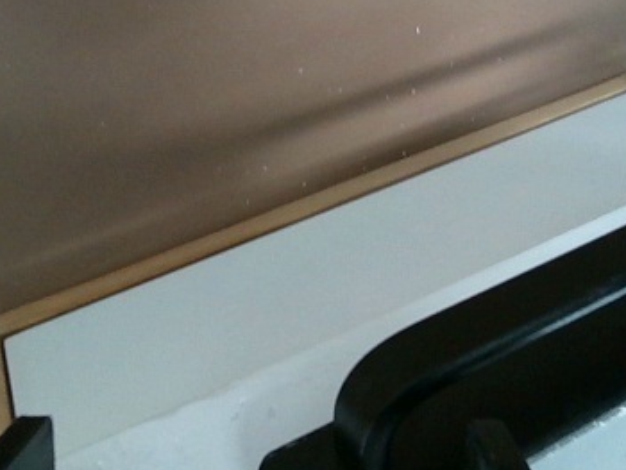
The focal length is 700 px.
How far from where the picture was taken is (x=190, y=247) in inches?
11.66

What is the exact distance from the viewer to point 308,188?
311mm

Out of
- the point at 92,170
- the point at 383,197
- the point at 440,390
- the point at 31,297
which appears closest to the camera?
the point at 440,390

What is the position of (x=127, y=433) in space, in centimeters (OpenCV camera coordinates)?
(-5.7, 6.1, 21.9)

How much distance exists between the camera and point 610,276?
0.570 ft

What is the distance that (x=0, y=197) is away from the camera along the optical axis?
243 mm

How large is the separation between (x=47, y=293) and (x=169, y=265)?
49mm

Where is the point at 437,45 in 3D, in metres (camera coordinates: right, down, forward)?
(0.055, -0.083, 0.299)

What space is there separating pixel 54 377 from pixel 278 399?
0.09m

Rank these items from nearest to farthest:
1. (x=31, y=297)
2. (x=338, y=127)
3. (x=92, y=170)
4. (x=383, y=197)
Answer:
(x=92, y=170)
(x=31, y=297)
(x=338, y=127)
(x=383, y=197)

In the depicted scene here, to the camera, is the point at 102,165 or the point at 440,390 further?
the point at 102,165

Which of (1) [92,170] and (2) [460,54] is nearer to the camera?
(1) [92,170]

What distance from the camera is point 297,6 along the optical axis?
10.04 inches

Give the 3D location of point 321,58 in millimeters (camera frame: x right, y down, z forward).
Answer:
(3, -71, 274)

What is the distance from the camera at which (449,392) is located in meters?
0.16

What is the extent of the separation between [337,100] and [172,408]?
13.8 centimetres

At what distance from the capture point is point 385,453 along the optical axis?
0.17 meters

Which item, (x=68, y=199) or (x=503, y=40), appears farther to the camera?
(x=503, y=40)

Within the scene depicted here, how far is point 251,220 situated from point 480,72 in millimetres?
127

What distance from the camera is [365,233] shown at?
30.4 centimetres

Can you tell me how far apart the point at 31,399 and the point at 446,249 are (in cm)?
17.0

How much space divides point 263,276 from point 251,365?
1.82 inches

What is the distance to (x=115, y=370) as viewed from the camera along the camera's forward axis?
25.8 cm
